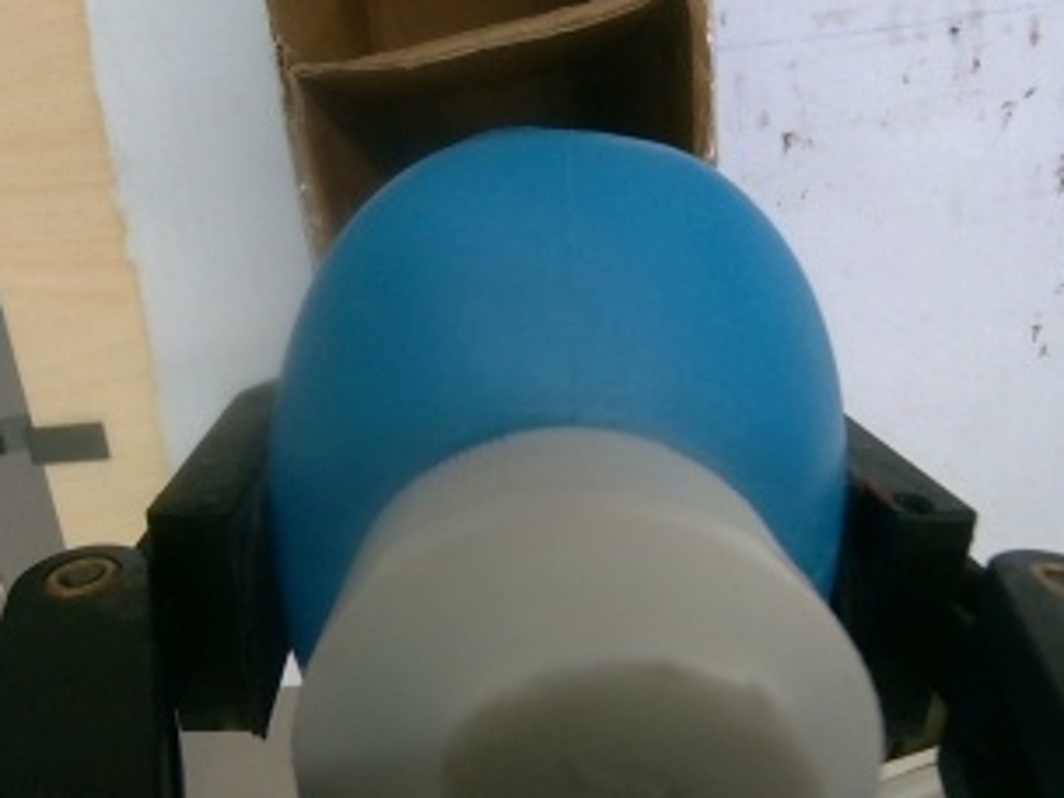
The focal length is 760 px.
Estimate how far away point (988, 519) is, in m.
0.364
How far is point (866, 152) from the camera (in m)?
0.328
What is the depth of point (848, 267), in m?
0.341
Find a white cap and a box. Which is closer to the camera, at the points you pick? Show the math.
White cap: pixel (544, 687), depth ≈ 4.9 cm
Box: pixel (439, 50), depth ≈ 17.8 cm
Depths: 4.9 < 17.8
Answer: white cap
